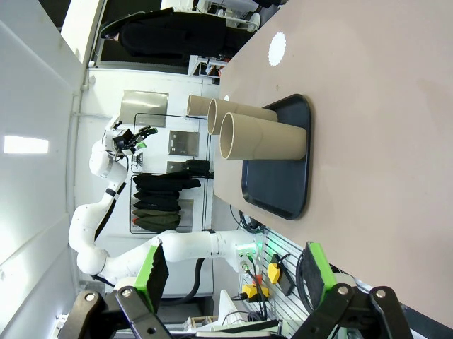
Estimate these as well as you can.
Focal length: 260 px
Q: Width across the tray cups, please.
[1] 3.4 centimetres
[2] 7.5 centimetres
[3] 1.6 centimetres
[4] 0.7 centimetres
A: 2
Q: The coaster vs the tray cups, which is nearer the lens?
[1] the coaster
[2] the tray cups
A: 2
Q: How far apart are the tray cups @ (262, 138) and the coaster @ (278, 47) in real space, point to point?
[1] 31.9 centimetres
[2] 9.9 centimetres
[3] 5.5 centimetres
[4] 17.7 centimetres
A: 1
Q: Figure out the length of the tray cups.
[1] 48.3 centimetres
[2] 17.3 centimetres
[3] 28.9 centimetres
A: 2
